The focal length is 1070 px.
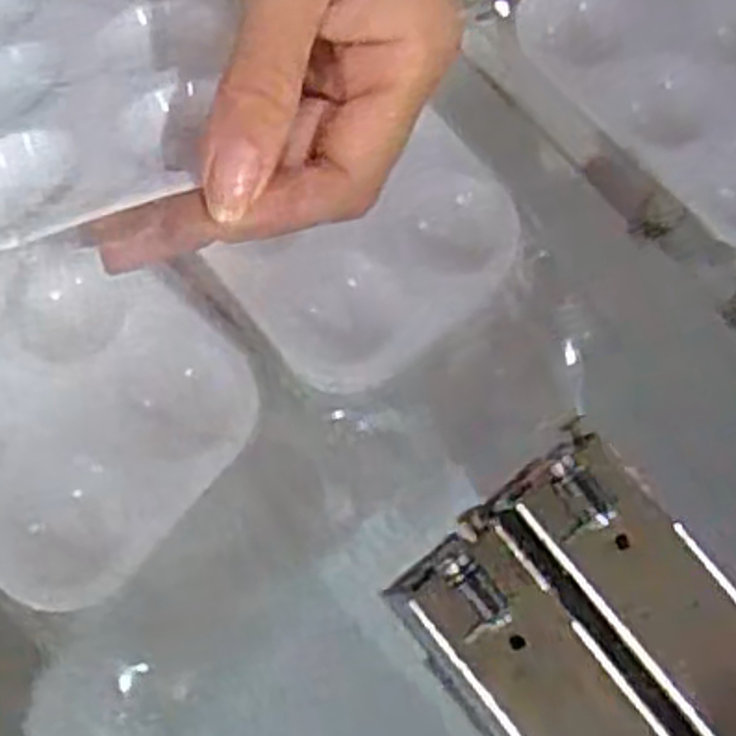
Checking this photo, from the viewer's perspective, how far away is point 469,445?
32.9 centimetres

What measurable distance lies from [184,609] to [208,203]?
13.7cm

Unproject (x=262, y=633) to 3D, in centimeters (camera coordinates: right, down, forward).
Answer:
(-3.1, 7.7, 32.3)

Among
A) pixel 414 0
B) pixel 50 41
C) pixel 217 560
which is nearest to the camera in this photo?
pixel 414 0

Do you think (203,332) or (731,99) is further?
(731,99)

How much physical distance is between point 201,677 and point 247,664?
14 mm

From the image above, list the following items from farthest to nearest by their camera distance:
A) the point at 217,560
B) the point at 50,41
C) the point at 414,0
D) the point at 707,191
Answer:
the point at 707,191 > the point at 217,560 > the point at 50,41 > the point at 414,0

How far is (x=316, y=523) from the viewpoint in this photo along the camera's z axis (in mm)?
321

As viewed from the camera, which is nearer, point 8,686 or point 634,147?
point 8,686

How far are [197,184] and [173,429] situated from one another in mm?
78

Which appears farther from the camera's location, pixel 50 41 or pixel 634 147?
pixel 634 147

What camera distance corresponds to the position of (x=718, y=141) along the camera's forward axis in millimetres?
368

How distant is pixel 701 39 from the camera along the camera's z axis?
371 mm

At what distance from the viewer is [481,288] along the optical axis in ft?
1.072

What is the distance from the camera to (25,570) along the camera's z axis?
0.280 meters

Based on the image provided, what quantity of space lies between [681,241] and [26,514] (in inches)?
8.89

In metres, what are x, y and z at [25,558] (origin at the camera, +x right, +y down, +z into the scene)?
(-0.089, 0.049, 0.281)

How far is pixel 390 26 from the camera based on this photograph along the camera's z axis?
0.783 ft

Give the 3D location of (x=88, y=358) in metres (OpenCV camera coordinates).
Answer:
(-0.077, -0.003, 0.291)

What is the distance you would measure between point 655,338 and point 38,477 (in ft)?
0.650

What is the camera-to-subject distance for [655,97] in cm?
36.8

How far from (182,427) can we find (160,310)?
3.3cm

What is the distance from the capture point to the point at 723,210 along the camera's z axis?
1.199 ft
